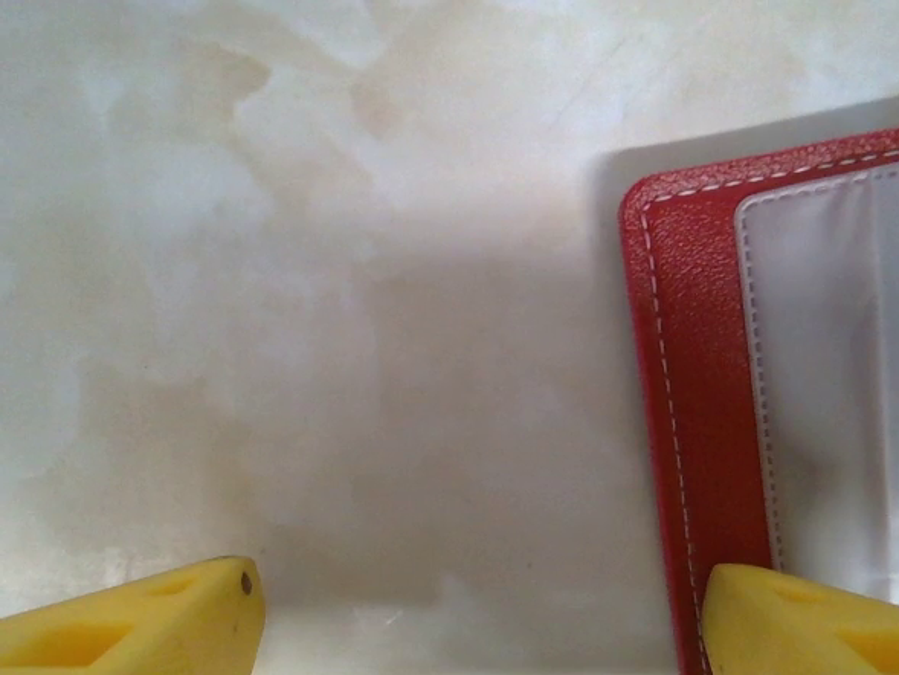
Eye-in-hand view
Does the red card holder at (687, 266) lie on the left-hand or right-hand side of the gripper? Answer: right
Find the offset of the small red leather-like folding wallet from the fingertip point, expressed in the gripper frame. Measure in cm. Answer: right by 4.6, up by 4.6 and forward by 1.5
The red card holder: how far in front of the fingers, along the direction the hand points, in cm? Answer: 1.5
From the end effector's own viewpoint, up or down to point at the red card holder? Answer: up
